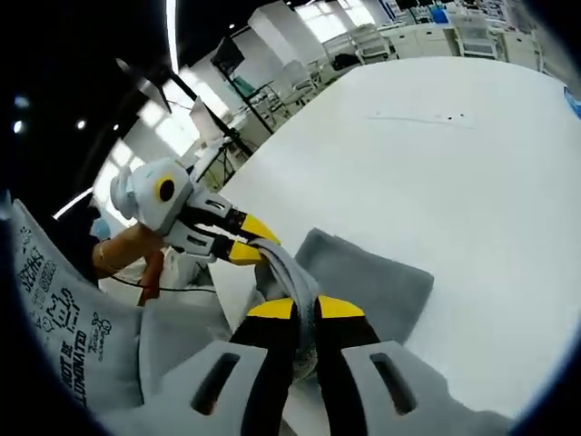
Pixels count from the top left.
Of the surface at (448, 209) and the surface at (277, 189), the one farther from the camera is the surface at (277, 189).
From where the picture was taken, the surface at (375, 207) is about 28.6 centimeters away.
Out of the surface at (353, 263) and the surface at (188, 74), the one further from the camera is the surface at (188, 74).
